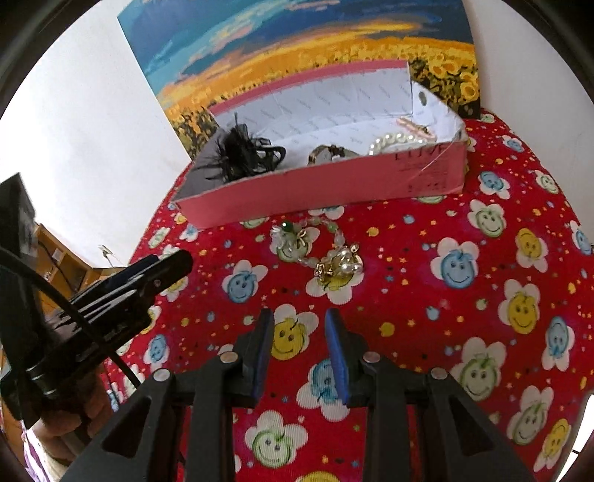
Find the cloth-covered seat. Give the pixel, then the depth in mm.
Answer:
[483, 297], 108 mm

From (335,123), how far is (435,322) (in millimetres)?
274

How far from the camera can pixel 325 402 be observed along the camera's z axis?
0.361 feet

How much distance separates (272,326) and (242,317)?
0.063 m

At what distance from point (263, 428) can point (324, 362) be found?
58 mm

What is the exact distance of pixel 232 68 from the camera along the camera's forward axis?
0.229 metres

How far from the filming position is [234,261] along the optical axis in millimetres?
195

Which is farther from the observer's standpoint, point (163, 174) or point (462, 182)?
point (163, 174)

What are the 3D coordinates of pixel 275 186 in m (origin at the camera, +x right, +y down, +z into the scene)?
(-0.018, -0.056, 0.173)

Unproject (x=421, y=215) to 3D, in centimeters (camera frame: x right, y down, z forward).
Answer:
(9.5, -3.2, 15.5)

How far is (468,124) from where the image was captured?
7.78 inches

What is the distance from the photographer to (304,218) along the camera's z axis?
7.65 inches

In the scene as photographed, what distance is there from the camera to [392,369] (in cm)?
6.9

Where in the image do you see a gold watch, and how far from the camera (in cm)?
(327, 154), 20.6 cm

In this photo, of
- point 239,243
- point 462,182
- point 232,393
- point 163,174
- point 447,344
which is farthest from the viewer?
point 163,174

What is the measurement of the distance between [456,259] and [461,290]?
2.3cm

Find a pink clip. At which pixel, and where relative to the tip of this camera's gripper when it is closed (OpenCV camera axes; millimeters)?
(412, 124), offset (134, -192, 81)

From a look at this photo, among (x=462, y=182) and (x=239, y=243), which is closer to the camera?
(x=462, y=182)

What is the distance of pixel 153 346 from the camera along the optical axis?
175 millimetres

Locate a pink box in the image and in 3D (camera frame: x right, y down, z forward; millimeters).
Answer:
(319, 193), at (18, -51, 176)

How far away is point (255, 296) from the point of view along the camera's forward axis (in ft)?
0.551

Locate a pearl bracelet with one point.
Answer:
[394, 141]
